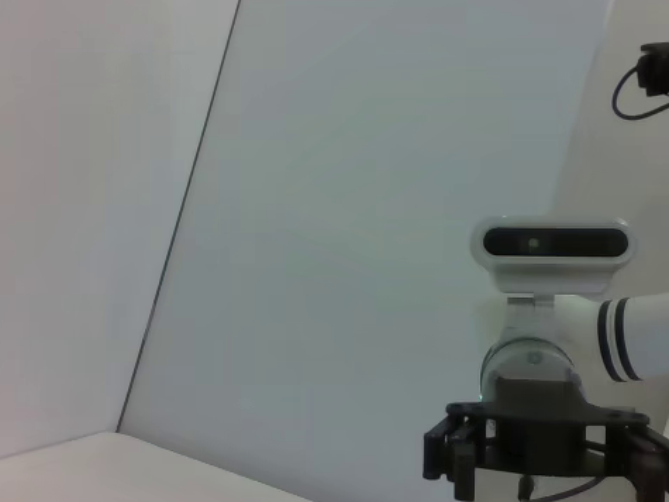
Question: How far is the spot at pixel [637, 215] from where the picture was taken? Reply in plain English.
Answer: The distance from the camera to the spot at pixel [637, 215] is 192.6 centimeters.

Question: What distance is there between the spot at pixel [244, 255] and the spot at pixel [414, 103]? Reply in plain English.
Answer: The direct distance between the spot at pixel [244, 255] and the spot at pixel [414, 103] works out to 25.7 centimeters.

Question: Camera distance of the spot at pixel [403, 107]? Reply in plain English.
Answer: From where the picture was taken, the spot at pixel [403, 107] is about 95.4 centimeters away.

